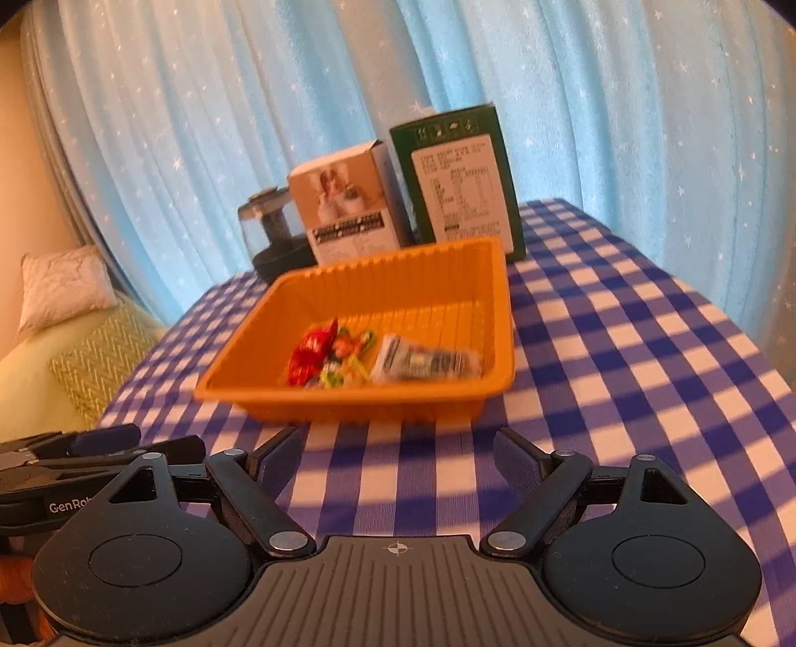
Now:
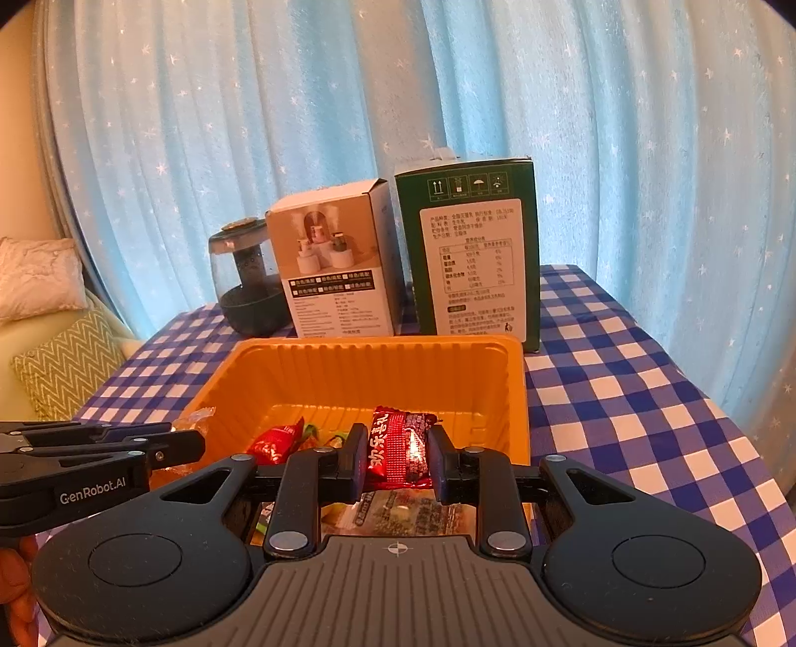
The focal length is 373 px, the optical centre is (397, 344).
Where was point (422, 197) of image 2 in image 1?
[411, 143]
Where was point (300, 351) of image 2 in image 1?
[329, 274]
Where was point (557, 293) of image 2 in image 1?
[544, 219]
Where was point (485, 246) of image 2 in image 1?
[466, 174]
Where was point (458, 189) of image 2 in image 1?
[438, 133]
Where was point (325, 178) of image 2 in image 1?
[330, 150]
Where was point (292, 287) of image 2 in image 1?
[316, 236]
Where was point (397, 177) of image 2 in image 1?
[390, 131]
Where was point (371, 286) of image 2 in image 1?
[381, 225]
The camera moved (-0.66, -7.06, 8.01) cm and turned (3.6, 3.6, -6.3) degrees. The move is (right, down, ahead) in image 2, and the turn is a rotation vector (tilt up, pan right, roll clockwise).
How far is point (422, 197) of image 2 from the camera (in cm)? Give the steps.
Same point in image 1: (411, 143)
Lens distortion: too large to triangulate
Estimated depth ≈ 30.5 cm
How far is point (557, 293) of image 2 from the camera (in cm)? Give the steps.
Same point in image 1: (544, 219)
Lens distortion: too large to triangulate
Estimated depth ≈ 49.6 cm
